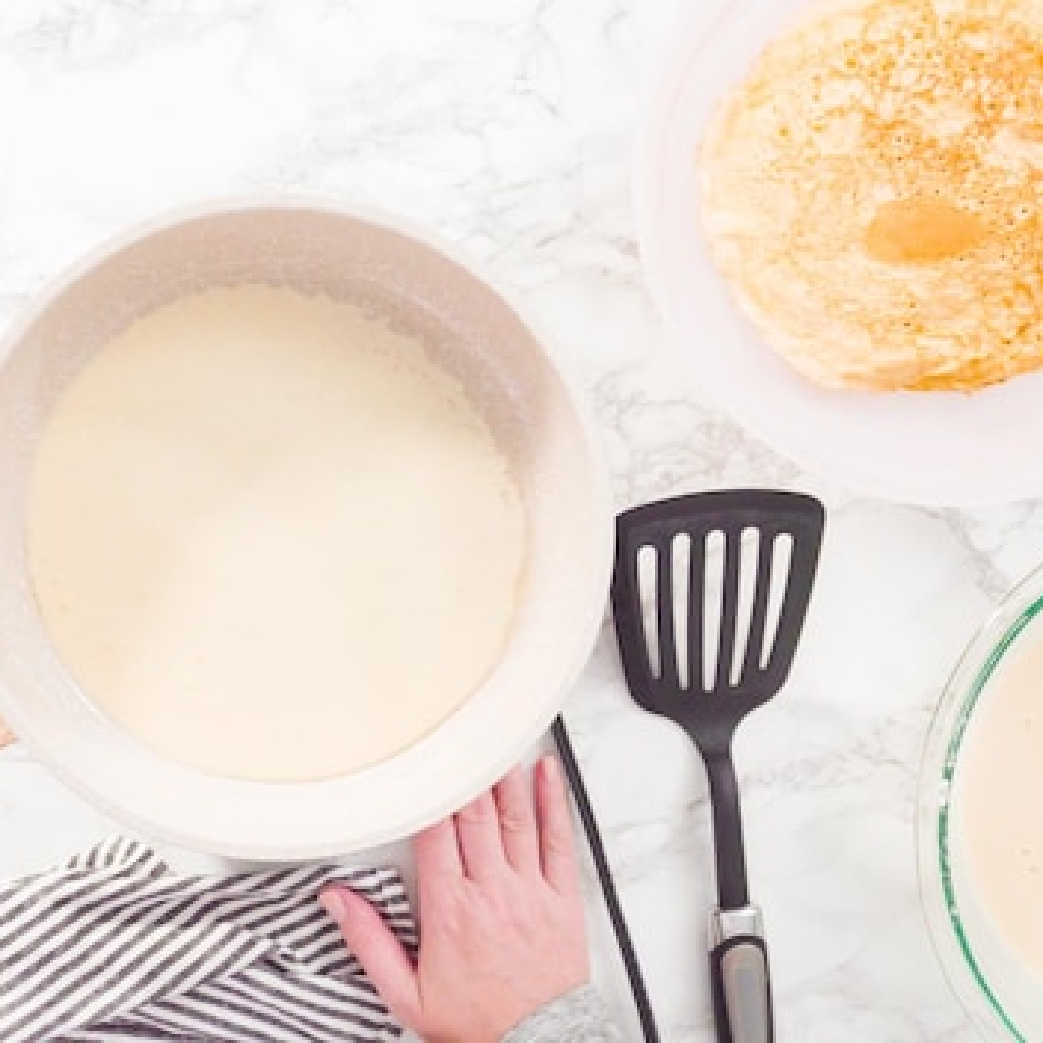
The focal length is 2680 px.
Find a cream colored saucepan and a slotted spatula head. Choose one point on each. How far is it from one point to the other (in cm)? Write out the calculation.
Cream colored saucepan: at (25, 665), depth ≈ 107.3 cm
Slotted spatula head: at (712, 602), depth ≈ 121.6 cm
Difference across the image ≈ 29.4 cm
Depth difference = 121.6 - 107.3 = 14.3 cm
Total distance = sqrt(difference across the image^2 + depth difference^2) = sqrt(29.4^2 + 14.3^2) = 32.7 cm
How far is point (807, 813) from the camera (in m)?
1.240
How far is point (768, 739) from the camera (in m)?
1.235
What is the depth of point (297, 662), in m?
1.104
